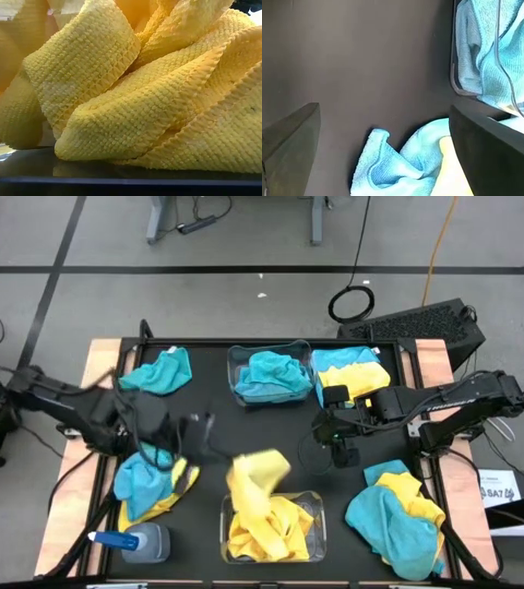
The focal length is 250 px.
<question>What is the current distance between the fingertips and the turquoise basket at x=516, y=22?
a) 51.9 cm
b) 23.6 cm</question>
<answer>b)</answer>
